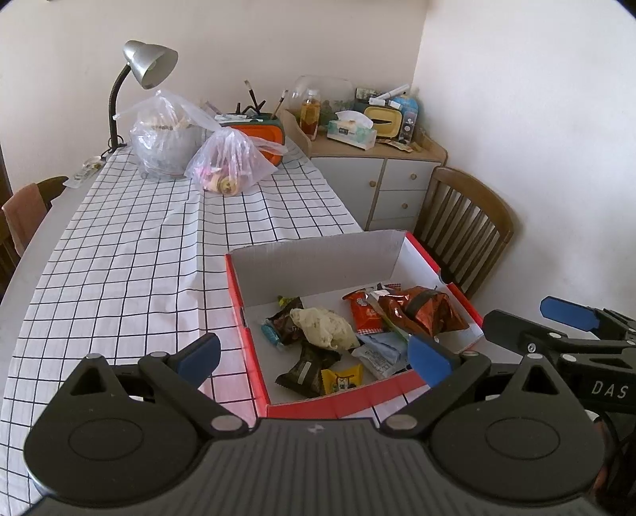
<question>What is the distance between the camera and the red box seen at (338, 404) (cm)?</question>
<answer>approx. 26.9 cm</answer>
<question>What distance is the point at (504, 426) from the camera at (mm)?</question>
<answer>approx. 50 mm</answer>
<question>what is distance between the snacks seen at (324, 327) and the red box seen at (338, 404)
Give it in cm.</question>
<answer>approx. 10.2 cm</answer>
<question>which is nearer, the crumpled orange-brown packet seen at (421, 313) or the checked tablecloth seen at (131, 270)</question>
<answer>the crumpled orange-brown packet</answer>
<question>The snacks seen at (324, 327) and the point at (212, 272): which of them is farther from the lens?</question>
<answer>the point at (212, 272)</answer>
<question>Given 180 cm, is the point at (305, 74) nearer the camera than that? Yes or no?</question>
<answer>yes</answer>
